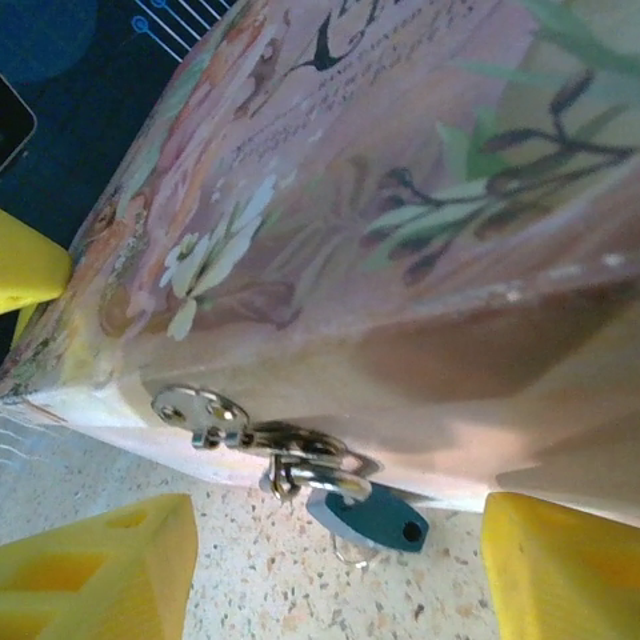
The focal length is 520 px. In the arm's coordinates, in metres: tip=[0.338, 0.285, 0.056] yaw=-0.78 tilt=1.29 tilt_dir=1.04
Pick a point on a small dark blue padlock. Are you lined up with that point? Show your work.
Small dark blue padlock: at (383, 520)
Where the gripper would land if it went straight down: (470, 579)
Offset right in the picture ≈ -0.008 m
Offset up in the picture ≈ 0.009 m
Picture right, in the arm's axes = (cos(yaw), sin(yaw)) = (cos(-0.78), sin(-0.78)) = (0.711, -0.703)
Picture up, in the arm's axes = (-sin(yaw), cos(yaw)) = (0.703, 0.711)
Move = offset right × picture right + offset up × picture up = -0.008 × (0.711, -0.703) + 0.009 × (0.703, 0.711) = (0.001, 0.012) m
New position = tip + move = (0.338, 0.285) + (0.001, 0.012) = (0.339, 0.297) m
Length of the move = √(0.001² + 0.012²) = 0.012 m
Lined up (within 0.02 m)? 0.012 < 0.02, so yes
